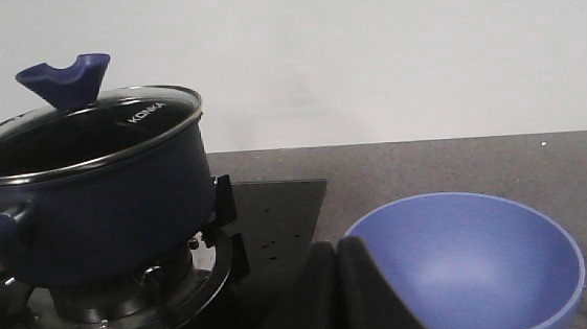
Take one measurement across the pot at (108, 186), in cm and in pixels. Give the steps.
Real span: about 16.3 cm
Edge pixels: (107, 55), (107, 280)
Span in the image = 280 - 55 = 225 px
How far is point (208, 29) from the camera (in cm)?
62.0
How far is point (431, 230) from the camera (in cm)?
39.5
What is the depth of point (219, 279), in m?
0.427
